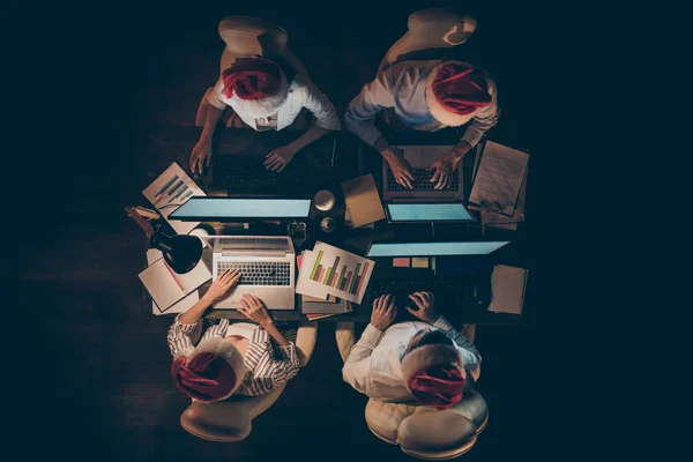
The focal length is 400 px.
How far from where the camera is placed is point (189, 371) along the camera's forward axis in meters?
1.81

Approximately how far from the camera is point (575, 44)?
124 inches

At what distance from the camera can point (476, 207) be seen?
7.47ft

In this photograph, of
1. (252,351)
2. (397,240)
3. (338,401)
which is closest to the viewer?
(397,240)

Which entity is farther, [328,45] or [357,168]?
[328,45]

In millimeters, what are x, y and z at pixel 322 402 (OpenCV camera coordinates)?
(-178, 1292, 2977)

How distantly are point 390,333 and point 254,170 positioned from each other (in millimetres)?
1204

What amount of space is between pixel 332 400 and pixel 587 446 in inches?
79.3

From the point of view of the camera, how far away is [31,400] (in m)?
3.05

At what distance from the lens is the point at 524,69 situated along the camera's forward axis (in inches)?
123

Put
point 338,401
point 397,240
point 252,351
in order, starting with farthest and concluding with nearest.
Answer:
point 338,401 > point 252,351 > point 397,240

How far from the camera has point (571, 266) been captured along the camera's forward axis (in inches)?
121

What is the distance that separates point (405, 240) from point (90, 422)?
9.55ft

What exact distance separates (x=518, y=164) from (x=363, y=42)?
1599mm

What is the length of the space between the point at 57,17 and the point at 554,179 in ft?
13.4

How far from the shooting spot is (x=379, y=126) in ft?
7.75

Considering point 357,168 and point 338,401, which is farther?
point 338,401

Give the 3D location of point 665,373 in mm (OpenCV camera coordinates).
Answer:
(2538, 1134, 3141)

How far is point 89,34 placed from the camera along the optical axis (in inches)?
122

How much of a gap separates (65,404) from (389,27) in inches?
151

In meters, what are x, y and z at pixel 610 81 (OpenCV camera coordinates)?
(2.11, -1.19, 3.16)

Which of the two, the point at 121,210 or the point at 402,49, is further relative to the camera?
the point at 121,210

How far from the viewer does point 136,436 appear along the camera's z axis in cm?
301
